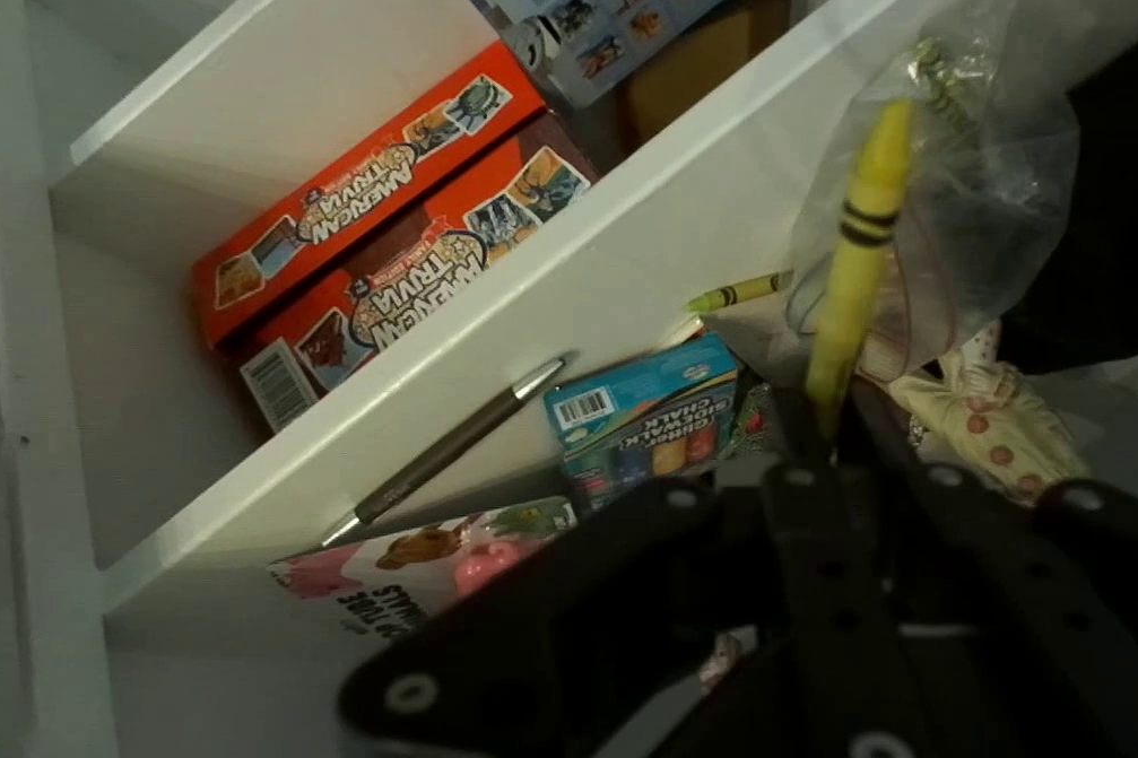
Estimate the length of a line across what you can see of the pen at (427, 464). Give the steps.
Actual size ≈ 13.9 cm
Edge pixels: (324, 546), (570, 352)
Size in the image = √((570 - 324)² + (546 - 352)²) = 313 px
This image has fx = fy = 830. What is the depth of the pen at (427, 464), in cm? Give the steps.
Depth = focal length × actual size / size in the image = 830 × 13.9 / 313 = 36.9 cm
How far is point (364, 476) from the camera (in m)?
0.35
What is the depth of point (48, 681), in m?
0.30
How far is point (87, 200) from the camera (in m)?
0.50
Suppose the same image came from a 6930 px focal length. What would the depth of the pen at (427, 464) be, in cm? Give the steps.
Depth = focal length × actual size / size in the image = 6930 × 13.9 / 313 = 307.8 cm
